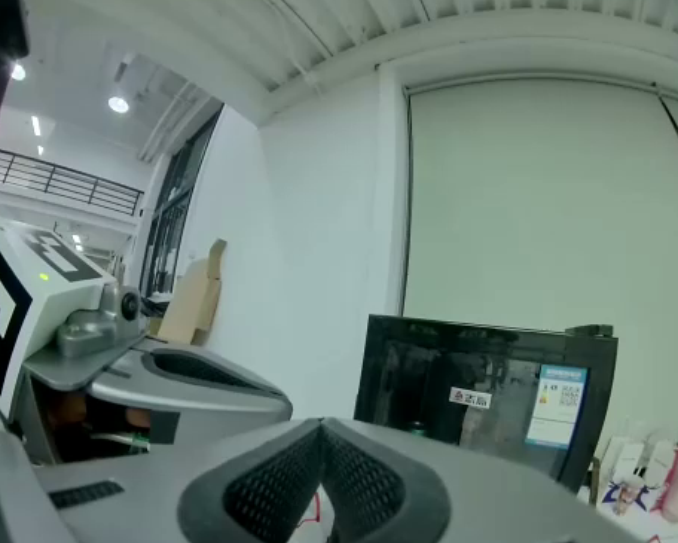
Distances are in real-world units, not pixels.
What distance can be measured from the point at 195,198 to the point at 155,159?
4.90 metres

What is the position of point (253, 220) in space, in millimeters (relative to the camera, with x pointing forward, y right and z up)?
(1544, -604, 373)

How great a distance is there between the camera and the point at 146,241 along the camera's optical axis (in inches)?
177.95

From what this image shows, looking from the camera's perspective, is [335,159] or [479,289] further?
[335,159]

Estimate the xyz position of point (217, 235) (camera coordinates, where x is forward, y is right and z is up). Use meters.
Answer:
(1.787, -1.033, 0.329)

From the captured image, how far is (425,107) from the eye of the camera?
1.22 metres

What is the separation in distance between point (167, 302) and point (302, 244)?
6.722 ft

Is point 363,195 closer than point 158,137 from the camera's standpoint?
Yes

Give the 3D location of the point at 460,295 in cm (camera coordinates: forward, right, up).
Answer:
(93.0, 53.3, -9.4)

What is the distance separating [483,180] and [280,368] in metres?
1.42

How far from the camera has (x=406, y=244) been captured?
1.09 metres

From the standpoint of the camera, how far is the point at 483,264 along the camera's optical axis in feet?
2.99

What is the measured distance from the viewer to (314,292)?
1135 mm

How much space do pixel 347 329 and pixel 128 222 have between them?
6742mm

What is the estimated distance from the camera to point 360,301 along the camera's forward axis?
3.260ft

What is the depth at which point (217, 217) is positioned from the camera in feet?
6.08

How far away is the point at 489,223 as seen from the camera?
93.2 cm

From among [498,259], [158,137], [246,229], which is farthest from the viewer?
[158,137]

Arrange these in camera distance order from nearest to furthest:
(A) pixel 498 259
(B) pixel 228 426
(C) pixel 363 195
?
(B) pixel 228 426 → (A) pixel 498 259 → (C) pixel 363 195

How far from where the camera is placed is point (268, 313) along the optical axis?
1.27 m

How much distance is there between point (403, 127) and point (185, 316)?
2.04 metres

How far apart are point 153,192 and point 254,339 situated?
19.177ft

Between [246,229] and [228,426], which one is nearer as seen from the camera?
[228,426]
